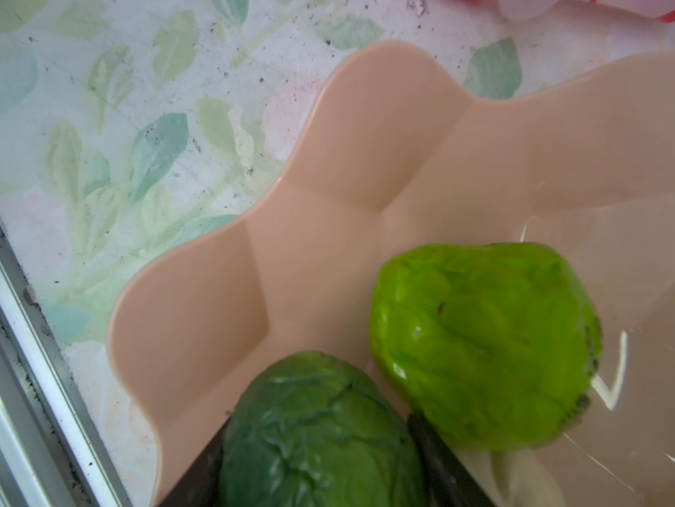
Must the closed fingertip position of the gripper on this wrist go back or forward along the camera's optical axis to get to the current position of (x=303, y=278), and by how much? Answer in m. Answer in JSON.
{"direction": "forward", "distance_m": 0.025}

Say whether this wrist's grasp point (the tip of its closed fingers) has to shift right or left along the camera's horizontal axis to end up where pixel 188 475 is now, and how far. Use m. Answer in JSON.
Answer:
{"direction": "left", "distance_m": 0.030}

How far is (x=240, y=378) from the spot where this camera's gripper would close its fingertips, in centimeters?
3.8

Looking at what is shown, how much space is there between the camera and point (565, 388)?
0.258 ft

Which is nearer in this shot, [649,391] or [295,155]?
[295,155]

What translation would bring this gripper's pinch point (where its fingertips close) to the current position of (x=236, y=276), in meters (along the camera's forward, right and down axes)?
(0.006, -0.030, -0.047)

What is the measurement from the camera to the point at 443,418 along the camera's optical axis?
82 millimetres

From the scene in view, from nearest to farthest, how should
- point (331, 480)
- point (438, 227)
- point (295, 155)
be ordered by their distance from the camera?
point (331, 480) < point (295, 155) < point (438, 227)

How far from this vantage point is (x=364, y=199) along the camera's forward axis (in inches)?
4.55

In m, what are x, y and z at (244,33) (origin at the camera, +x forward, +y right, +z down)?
(0.153, -0.049, -0.107)

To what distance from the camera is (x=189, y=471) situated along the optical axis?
0.066m

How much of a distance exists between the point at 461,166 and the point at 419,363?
73 millimetres

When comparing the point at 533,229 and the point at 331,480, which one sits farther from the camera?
the point at 533,229

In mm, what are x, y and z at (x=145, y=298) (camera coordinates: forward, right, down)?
(77, -54, 12)

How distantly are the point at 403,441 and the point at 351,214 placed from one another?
7.6 centimetres

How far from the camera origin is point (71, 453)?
14.0 centimetres

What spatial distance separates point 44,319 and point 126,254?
0.052 metres

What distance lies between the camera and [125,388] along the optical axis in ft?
0.252

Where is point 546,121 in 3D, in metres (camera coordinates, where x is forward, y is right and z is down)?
(0.106, 0.073, -0.043)

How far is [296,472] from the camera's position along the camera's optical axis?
0.195 ft

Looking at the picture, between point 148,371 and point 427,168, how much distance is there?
0.117m

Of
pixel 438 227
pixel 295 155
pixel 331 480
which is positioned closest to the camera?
pixel 331 480

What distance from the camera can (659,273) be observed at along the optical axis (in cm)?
12.2

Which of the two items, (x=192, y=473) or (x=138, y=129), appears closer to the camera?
(x=192, y=473)

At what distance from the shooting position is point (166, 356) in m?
0.084

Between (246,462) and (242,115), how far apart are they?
0.145 metres
